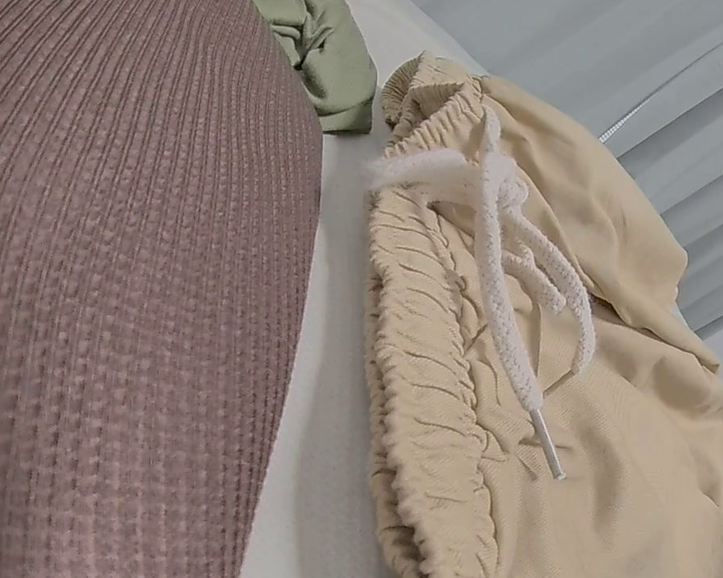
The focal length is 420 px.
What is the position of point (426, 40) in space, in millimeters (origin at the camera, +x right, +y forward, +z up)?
(70, 529, 332)

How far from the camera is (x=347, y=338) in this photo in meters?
0.11

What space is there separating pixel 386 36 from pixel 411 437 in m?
0.40

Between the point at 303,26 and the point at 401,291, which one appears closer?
the point at 401,291

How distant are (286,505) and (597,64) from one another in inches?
53.13

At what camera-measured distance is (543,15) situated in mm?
965

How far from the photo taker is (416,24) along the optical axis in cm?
61.3

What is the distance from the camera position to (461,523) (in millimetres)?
70

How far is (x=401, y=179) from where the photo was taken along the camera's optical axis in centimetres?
11.7

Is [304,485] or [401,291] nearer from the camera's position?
[304,485]

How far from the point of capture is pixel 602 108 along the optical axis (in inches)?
43.90

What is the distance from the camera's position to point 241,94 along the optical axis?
112 millimetres

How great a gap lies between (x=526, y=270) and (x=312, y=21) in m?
0.13

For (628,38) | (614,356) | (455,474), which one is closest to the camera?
(455,474)

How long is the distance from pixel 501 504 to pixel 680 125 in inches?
60.08

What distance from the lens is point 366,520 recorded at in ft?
0.26

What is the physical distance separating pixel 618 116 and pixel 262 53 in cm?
135.9

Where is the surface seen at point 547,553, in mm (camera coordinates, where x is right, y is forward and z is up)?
(47, 86, -68)

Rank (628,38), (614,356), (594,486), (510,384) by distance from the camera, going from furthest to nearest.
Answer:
(628,38)
(614,356)
(594,486)
(510,384)

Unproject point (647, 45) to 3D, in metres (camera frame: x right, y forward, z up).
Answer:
(0.739, 0.951, 0.740)

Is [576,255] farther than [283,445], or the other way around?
[576,255]

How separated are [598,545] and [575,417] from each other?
5.6 cm

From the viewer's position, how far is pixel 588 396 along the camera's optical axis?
0.16 m
